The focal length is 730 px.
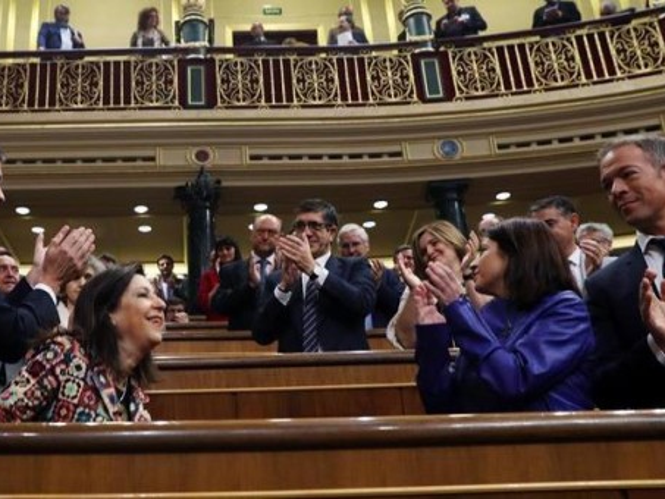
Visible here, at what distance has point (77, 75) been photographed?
705 centimetres

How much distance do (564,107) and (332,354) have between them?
5.25m

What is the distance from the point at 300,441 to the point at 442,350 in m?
0.50

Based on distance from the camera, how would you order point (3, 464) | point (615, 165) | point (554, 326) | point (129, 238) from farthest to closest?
1. point (129, 238)
2. point (615, 165)
3. point (554, 326)
4. point (3, 464)

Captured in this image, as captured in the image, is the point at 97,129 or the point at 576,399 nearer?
the point at 576,399

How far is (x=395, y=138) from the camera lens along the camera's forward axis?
23.9 feet

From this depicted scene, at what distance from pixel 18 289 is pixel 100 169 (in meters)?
5.37

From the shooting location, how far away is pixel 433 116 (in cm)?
714

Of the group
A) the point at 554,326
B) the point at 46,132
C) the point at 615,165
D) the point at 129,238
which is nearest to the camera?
the point at 554,326

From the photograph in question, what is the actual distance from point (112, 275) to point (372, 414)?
3.79 feet

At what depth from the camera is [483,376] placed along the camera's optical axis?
151 cm

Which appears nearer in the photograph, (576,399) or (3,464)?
(3,464)

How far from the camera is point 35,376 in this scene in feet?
4.90

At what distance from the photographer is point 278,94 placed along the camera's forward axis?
7.25 m

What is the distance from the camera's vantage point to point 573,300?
5.26ft

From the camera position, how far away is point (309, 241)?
2.89 m

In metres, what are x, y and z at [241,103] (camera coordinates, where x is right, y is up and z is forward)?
(-0.90, 1.44, 7.17)

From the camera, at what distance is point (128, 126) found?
22.6 feet

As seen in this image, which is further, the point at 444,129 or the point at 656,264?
the point at 444,129

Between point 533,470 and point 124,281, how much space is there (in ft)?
3.34

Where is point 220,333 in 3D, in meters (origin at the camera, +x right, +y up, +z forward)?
(-0.60, -0.45, 3.90)

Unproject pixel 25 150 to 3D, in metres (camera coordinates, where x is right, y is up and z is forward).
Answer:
(-2.94, 0.95, 6.84)

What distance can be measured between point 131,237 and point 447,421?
8027mm
